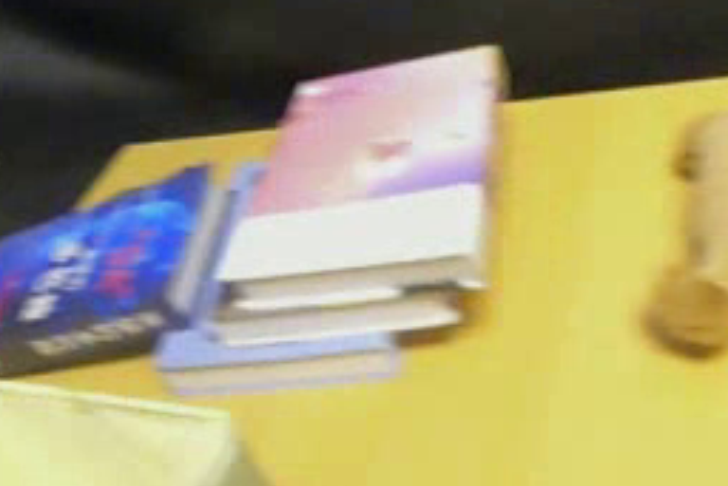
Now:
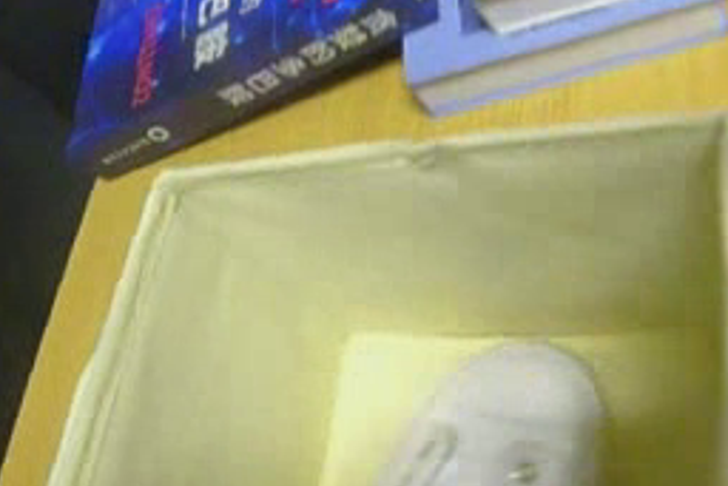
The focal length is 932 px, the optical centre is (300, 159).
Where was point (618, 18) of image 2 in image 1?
[311, 350]
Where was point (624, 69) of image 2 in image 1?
[303, 388]
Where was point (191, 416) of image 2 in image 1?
out of view
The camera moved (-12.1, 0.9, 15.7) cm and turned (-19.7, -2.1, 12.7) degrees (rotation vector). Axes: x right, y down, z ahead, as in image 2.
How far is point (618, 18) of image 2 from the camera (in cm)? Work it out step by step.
Same point in image 1: (311, 350)
Lens distortion: too large to triangulate
Estimated depth ~ 41.1 cm
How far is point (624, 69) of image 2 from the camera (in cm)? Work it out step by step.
Same point in image 1: (303, 388)
Lens distortion: too large to triangulate
Estimated depth ~ 43.9 cm
